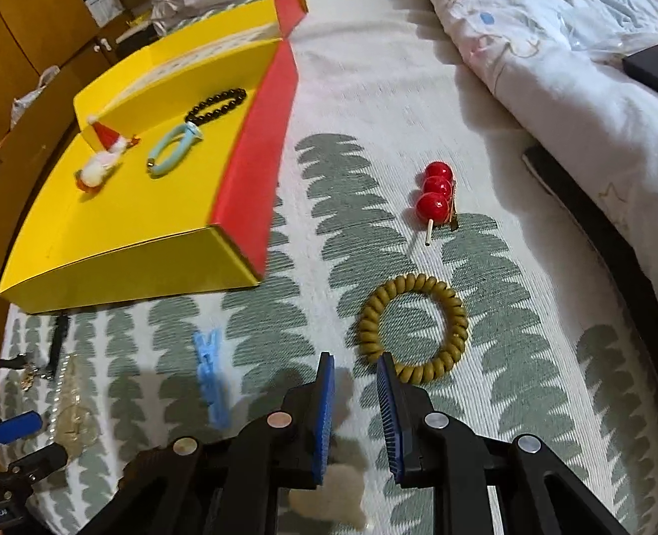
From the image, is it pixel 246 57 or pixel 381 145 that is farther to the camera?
pixel 246 57

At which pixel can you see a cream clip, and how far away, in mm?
(331, 499), 108 mm

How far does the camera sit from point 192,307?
0.18m

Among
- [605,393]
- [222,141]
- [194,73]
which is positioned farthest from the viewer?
[194,73]

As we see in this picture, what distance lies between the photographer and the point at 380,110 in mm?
239

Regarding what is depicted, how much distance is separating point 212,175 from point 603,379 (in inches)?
12.24

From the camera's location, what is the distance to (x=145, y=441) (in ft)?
0.52

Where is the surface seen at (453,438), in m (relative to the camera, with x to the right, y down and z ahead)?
(0.031, 0.043, 0.065)

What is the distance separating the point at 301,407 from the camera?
8.6 centimetres

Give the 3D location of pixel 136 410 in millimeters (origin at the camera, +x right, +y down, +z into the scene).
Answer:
(-136, 96, 167)

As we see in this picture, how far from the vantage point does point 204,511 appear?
0.174 feet

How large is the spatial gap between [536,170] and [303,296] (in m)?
0.20

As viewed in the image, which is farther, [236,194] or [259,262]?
[259,262]

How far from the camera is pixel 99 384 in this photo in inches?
7.24

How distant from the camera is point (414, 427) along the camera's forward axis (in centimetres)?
7.5

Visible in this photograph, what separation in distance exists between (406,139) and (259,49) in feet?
0.63

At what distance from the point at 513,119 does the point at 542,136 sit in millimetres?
51

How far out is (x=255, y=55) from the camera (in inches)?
10.49

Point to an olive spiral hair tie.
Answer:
(413, 334)

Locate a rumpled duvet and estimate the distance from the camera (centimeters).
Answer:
[579, 89], 13.1 centimeters
